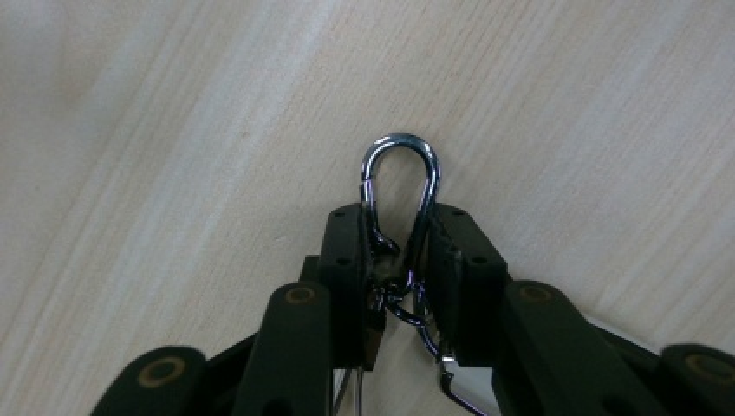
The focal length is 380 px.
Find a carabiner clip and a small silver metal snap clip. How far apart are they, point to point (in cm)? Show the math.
Carabiner clip: at (399, 163), depth ≈ 10.9 cm
Small silver metal snap clip: at (399, 196), depth ≈ 11.1 cm
Difference in the image plane ≈ 1.0 cm
Depth difference = 11.1 - 10.9 = 0.2 cm
Total distance = √(difference in the image plane² + depth difference²) = √(1.0² + 0.2²) = 1.0 cm
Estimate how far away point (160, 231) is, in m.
0.112
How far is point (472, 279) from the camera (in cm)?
7.0
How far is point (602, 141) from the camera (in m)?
0.108
